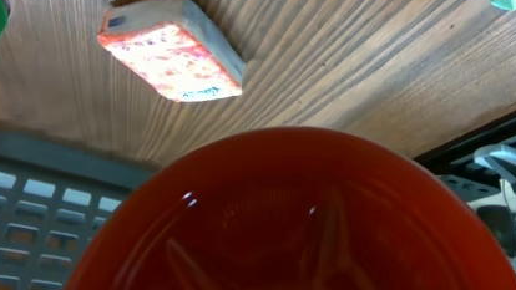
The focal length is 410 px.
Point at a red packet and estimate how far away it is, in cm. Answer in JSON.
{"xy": [161, 36], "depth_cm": 20.9}
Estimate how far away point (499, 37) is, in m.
0.221
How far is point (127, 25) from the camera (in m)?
0.213
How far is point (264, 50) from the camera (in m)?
0.253
